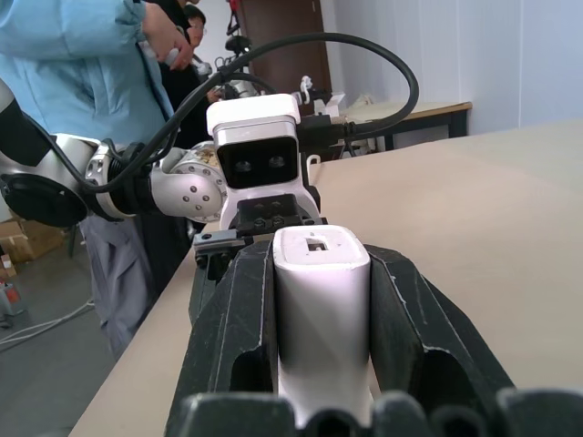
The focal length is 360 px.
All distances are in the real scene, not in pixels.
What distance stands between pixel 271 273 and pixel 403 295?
0.027 metres

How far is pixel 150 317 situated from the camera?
28.0 centimetres

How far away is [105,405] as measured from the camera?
197 millimetres

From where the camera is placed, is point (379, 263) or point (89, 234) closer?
point (379, 263)

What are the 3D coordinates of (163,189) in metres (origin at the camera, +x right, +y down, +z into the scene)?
(-0.102, -0.023, 0.298)

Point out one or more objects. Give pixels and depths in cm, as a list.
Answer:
- white charger [322, 310]: 7.8 cm
- blue jacket [82, 63]: 77.9 cm

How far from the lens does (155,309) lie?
0.953 ft

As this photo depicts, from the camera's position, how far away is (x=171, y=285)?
12.98 inches

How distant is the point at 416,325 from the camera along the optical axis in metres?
0.061

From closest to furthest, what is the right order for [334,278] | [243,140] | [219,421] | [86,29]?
[219,421] < [334,278] < [243,140] < [86,29]

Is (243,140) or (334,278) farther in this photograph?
(243,140)

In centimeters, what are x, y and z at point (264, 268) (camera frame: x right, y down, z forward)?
(-0.5, 1.1, 7.5)

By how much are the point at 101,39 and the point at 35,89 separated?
19.1 centimetres

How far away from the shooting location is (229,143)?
179mm

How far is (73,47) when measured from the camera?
70.7 cm

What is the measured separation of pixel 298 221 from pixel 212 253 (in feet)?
0.159

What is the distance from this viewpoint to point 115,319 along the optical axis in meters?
0.902

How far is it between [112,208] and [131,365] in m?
0.141
